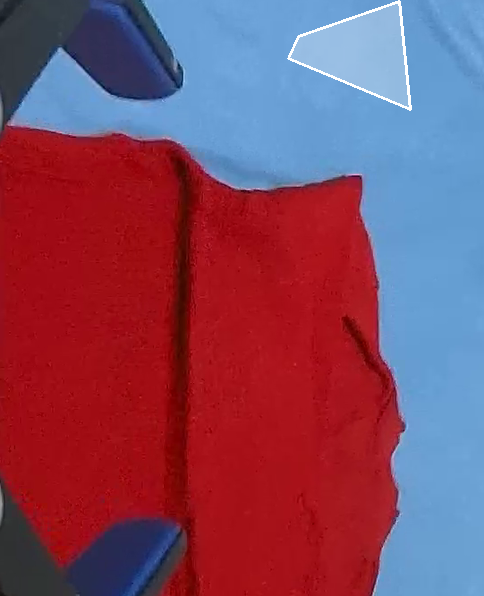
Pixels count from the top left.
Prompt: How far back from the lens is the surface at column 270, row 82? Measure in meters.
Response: About 0.404 metres from the camera.

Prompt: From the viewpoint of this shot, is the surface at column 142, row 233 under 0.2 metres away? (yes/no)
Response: No

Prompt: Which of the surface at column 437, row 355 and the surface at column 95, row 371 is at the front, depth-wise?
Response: the surface at column 95, row 371

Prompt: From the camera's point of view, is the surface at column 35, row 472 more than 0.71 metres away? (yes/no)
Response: No

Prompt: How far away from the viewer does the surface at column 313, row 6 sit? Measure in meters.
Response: It's about 0.423 metres away.

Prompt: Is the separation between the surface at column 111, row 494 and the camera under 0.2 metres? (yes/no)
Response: No

